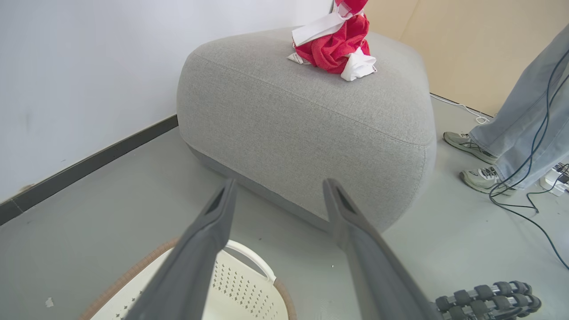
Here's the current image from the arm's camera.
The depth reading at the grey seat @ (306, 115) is 36 centimetres.
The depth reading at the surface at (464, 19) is 135 centimetres.
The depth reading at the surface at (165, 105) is 67 centimetres.
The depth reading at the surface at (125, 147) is 60 centimetres.
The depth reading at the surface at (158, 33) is 54 centimetres.
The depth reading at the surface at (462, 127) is 127 centimetres.
